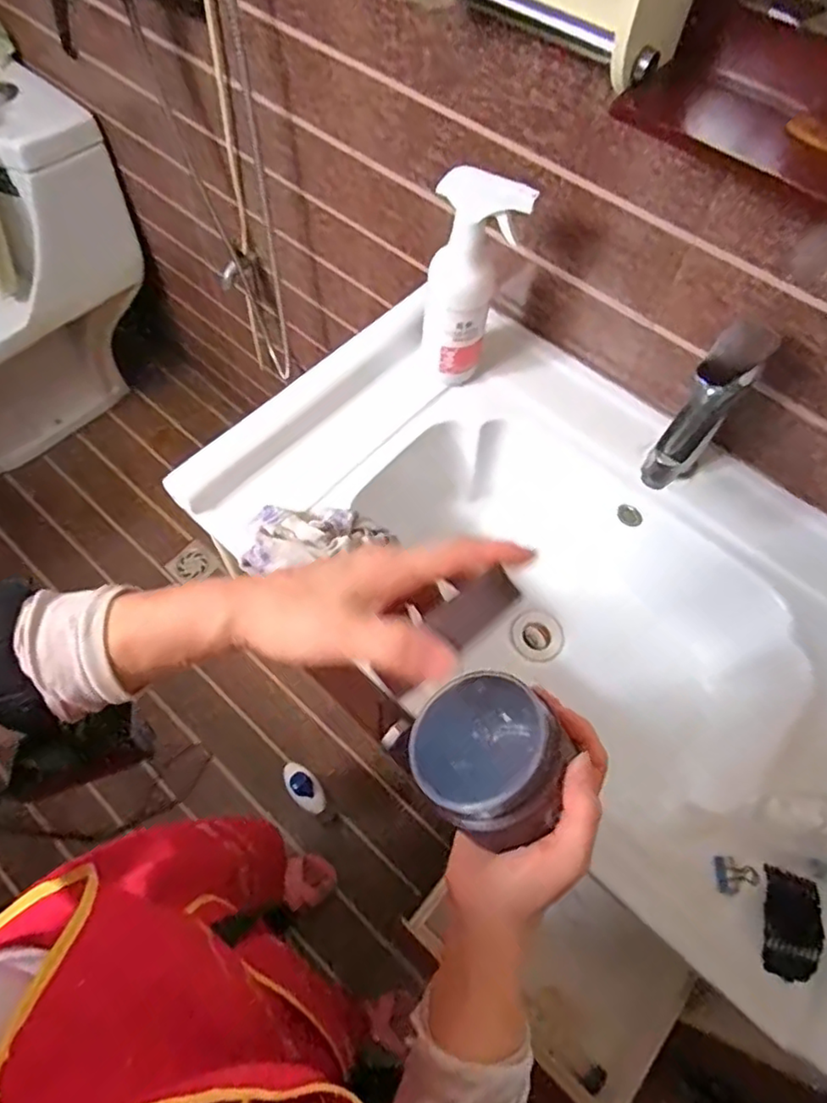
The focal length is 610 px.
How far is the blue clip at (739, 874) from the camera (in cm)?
49.4
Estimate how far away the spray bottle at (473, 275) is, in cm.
63.8
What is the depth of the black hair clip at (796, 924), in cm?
47.7
